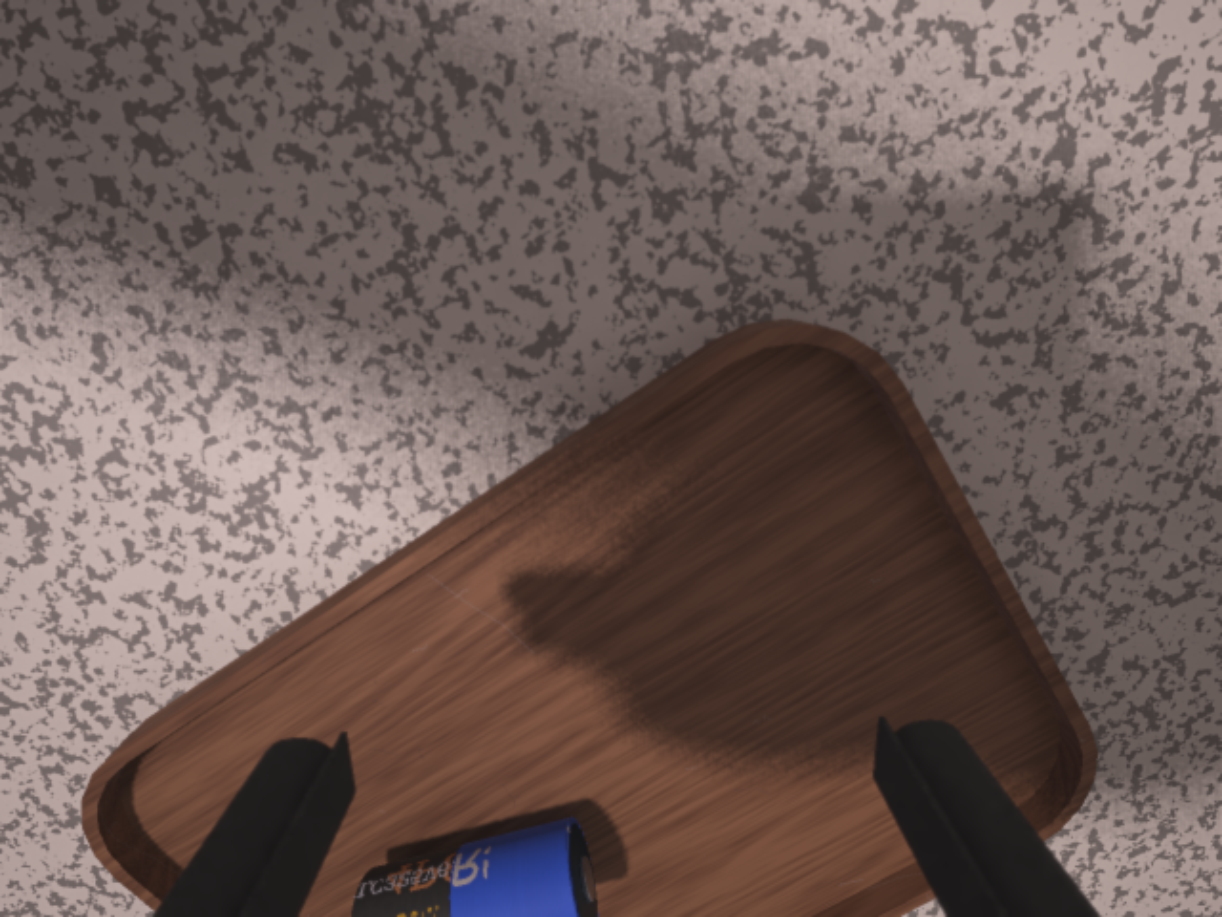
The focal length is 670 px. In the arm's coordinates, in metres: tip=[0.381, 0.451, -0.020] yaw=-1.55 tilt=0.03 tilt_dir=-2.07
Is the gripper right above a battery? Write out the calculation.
Battery: at (489, 879)
Going straight down, the gripper lands at: (601, 552)
Offset right in the picture ≈ -0.027 m
Offset up in the picture ≈ -0.067 m
Picture right, in the arm's axes = (cos(yaw), sin(yaw)) = (cos(-1.55), sin(-1.55)) = (0.021, -1.000)
Picture up, in the arm's axes = (-sin(yaw), cos(yaw)) = (1.000, 0.021)
Move = offset right * picture right + offset up * picture up = -0.027 * (0.021, -1.000) + (-0.067) * (1.000, 0.021) = (-0.068, 0.026) m
Target = tip + move = (0.381, 0.451) + (-0.068, 0.026) = (0.313, 0.477) m
Length of the move = sqrt((-0.068)^2 + 0.026^2) = 0.073 m
Lined up (within 0.02 m)? 0.073 >= 0.02, so no
